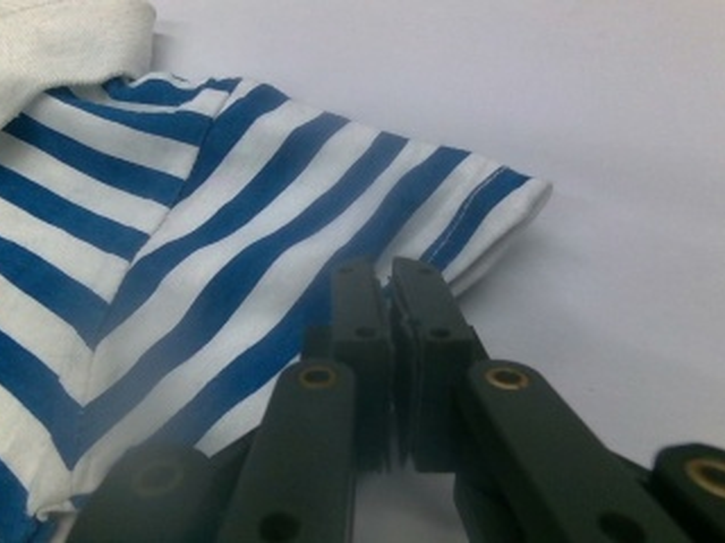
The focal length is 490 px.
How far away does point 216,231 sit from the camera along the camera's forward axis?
0.410 ft

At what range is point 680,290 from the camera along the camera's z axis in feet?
0.383

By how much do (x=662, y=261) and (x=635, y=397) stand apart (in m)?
0.036

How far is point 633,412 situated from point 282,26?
0.525ft

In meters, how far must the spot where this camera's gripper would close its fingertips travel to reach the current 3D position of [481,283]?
0.026

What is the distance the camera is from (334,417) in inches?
2.41

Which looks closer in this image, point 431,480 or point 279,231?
point 431,480

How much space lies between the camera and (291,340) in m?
0.092

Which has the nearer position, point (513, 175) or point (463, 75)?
point (513, 175)

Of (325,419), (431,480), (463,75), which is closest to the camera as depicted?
(325,419)

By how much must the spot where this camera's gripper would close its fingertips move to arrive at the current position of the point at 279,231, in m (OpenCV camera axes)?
(-0.024, -0.016, 0.012)

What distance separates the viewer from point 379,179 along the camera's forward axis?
0.434 feet

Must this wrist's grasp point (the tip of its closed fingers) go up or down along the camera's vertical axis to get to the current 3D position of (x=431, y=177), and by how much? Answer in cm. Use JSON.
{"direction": "up", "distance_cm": 3.1}

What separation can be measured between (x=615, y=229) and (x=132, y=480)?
0.390 feet

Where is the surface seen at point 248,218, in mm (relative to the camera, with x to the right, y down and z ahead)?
(-30, -14, 128)

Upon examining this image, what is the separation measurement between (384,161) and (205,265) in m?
0.056

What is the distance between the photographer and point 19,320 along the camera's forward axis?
0.112m

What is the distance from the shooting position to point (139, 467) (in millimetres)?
56

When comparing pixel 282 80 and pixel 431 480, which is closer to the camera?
pixel 431 480

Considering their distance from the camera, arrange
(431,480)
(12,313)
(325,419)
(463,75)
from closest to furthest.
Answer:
(325,419) → (431,480) → (12,313) → (463,75)

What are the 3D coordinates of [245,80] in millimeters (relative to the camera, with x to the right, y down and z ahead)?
(-35, -57, 144)

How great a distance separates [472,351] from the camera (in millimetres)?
74

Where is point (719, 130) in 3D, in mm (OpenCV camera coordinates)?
(99, -39, 141)

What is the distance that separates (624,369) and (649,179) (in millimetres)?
56

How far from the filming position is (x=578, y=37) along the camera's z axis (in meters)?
0.163

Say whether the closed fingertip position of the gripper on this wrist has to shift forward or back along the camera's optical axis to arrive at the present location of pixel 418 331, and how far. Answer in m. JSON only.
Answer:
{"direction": "back", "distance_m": 0.037}

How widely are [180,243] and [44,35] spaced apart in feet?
0.264
